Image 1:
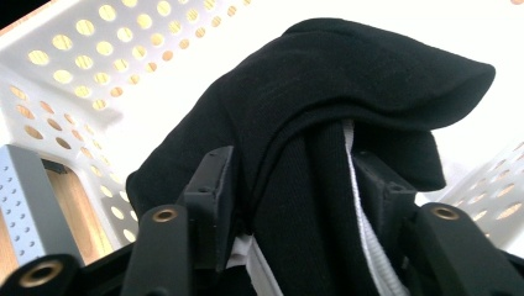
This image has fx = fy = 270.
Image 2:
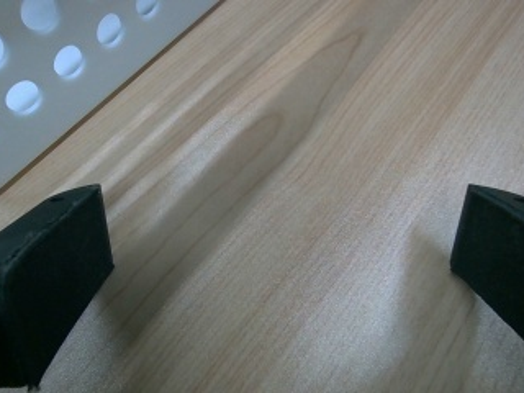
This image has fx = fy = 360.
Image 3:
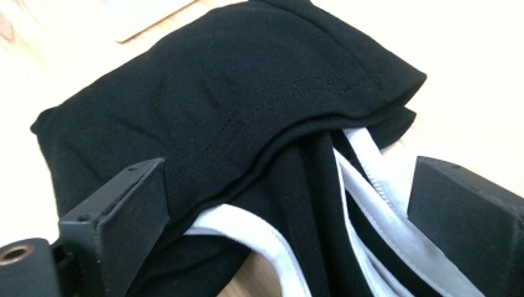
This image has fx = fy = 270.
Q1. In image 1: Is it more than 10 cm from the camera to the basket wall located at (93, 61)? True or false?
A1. true

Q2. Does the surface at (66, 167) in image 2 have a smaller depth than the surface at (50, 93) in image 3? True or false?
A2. true

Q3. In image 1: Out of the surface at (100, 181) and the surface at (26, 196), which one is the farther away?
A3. surface at (100, 181)

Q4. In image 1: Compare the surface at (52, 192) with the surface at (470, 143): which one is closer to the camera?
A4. surface at (52, 192)

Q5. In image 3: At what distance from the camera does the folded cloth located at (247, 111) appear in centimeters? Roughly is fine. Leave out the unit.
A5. 10

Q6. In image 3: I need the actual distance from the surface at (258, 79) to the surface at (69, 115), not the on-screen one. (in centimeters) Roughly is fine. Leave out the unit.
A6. 8

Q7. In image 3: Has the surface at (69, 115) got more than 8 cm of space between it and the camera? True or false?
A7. true

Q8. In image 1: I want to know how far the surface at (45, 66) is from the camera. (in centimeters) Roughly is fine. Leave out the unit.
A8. 15

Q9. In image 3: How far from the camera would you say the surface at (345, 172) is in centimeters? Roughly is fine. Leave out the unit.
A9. 9

